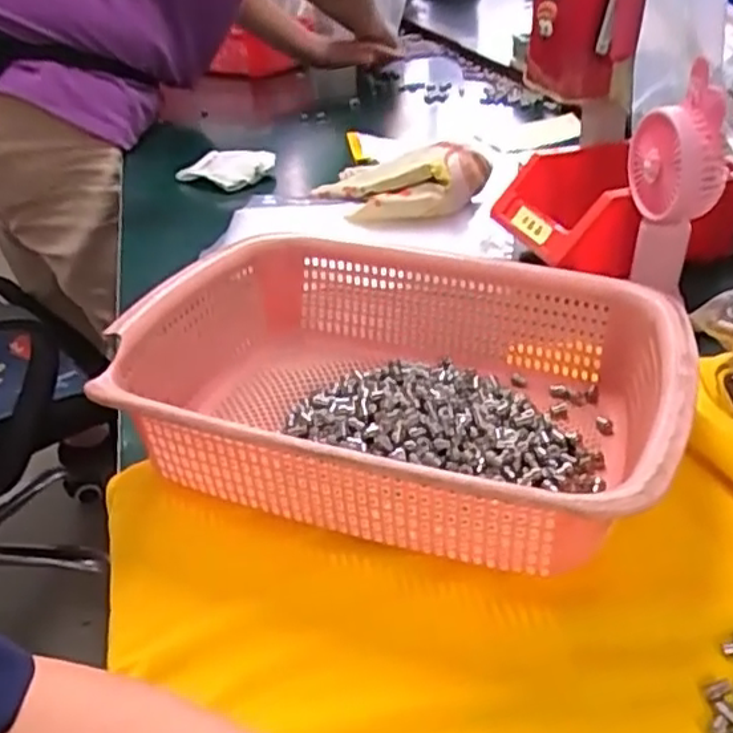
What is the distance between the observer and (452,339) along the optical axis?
0.526 m

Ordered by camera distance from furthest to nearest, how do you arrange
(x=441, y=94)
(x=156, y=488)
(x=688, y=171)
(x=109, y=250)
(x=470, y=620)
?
(x=441, y=94) → (x=109, y=250) → (x=688, y=171) → (x=156, y=488) → (x=470, y=620)

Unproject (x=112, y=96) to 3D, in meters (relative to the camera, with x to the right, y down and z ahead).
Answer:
(-0.307, -0.326, 0.954)

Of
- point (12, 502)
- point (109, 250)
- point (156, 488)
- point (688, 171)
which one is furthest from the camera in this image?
point (12, 502)

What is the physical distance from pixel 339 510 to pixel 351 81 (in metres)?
1.154

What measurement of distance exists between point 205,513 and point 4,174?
0.748m

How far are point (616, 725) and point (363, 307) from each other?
31.3 cm

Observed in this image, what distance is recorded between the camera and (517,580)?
362 mm

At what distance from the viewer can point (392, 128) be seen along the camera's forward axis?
1191mm

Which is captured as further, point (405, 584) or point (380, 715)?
point (405, 584)

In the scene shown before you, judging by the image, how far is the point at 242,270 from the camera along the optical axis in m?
0.523

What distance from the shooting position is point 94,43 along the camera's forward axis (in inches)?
36.09

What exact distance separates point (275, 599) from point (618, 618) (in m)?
0.159

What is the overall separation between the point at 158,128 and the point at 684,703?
3.167 feet

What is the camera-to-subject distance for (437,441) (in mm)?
426

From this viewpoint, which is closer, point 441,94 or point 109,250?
point 109,250

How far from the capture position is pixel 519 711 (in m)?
0.311

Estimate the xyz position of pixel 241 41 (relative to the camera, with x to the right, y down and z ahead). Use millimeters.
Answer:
(-216, -560, 1362)

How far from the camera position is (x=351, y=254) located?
0.522m

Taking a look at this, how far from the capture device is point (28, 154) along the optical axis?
0.963 m

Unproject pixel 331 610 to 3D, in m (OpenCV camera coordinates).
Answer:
(-0.016, 0.113, 0.357)

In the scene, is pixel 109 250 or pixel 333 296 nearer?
pixel 333 296

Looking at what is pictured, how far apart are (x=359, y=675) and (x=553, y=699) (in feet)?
0.269
